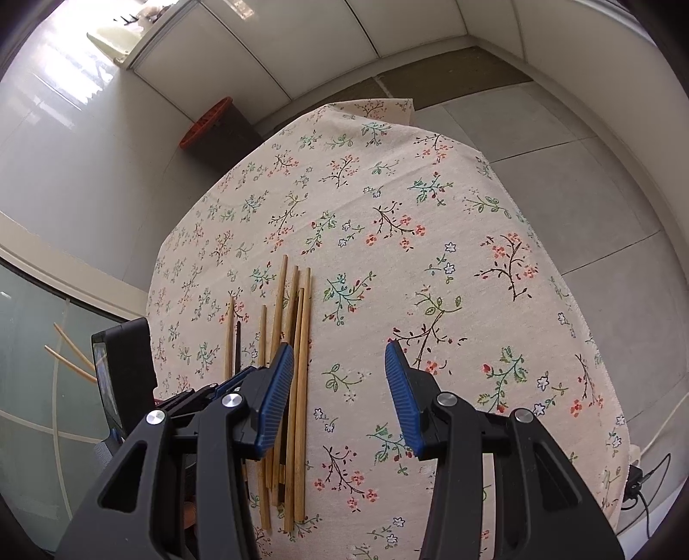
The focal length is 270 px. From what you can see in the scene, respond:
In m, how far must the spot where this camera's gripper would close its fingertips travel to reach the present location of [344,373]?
0.083

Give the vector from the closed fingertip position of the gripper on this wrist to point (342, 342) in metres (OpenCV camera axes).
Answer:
(0.001, 0.010, 0.087)

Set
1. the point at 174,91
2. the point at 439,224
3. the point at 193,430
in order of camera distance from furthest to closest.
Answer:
the point at 174,91 > the point at 439,224 > the point at 193,430

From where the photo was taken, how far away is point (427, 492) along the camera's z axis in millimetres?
137

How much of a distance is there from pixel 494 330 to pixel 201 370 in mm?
322

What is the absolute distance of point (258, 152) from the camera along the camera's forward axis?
15.53 inches

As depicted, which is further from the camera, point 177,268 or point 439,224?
point 177,268

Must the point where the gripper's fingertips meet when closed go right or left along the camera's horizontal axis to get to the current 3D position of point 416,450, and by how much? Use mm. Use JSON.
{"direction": "right", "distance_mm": 22}

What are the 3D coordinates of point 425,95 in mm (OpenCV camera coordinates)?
(278, -616, 666)

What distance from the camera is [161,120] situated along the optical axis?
28.08 inches

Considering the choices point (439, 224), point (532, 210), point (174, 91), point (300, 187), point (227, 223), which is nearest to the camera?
point (439, 224)

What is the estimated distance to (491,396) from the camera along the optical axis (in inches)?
5.70

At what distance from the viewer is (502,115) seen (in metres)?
0.506

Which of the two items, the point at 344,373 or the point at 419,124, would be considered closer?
the point at 344,373

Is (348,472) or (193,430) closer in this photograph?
(193,430)

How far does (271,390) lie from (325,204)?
240 mm

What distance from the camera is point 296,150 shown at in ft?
1.153

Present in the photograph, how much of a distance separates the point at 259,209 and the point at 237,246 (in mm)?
59

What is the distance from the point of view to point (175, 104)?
76.9 centimetres

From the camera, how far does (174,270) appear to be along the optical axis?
42.7cm

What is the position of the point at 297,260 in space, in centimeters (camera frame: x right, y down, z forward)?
(-4.3, -2.6, 27.5)

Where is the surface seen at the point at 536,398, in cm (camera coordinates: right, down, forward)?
(13.0, 7.5, 12.8)

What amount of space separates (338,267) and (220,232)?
0.233 m

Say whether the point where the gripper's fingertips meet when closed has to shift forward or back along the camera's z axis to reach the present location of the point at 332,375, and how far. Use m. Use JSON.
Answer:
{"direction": "forward", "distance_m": 0.080}

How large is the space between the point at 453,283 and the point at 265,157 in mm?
349

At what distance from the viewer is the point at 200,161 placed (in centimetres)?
88.1

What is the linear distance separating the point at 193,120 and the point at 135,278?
779 mm
